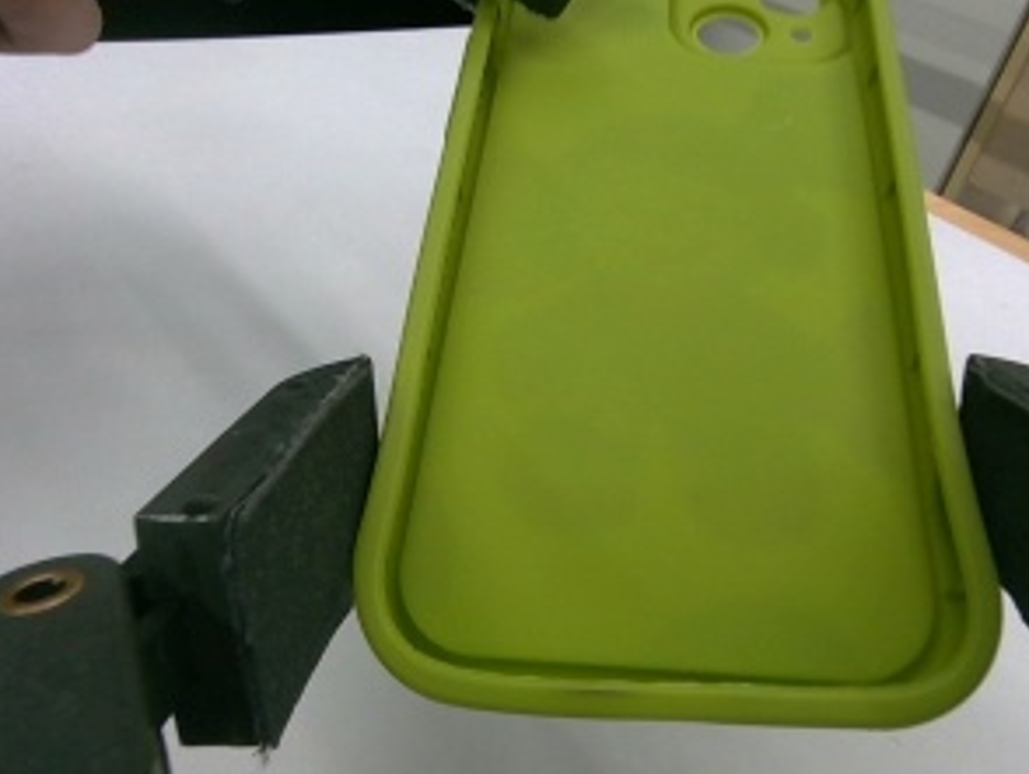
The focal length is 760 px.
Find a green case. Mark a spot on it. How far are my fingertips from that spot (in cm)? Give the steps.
Where the fingertips would meet: pixel (659, 397), depth ≈ 11.2 cm
Green case: pixel (670, 537), depth ≈ 8.9 cm
Forward = object depth − fingertip depth = 8.9 − 11.2 = -2.3 cm
Right of the fingertips ≈ -0.1 cm
Down from the fingertips ≈ 1.5 cm
Distance = √(forward² + right² + down²) = √((-2.3)² + (-0.1)² + 1.5²) = 2.7 cm
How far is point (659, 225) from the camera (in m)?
0.121
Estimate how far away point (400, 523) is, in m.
0.088
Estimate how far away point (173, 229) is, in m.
0.278
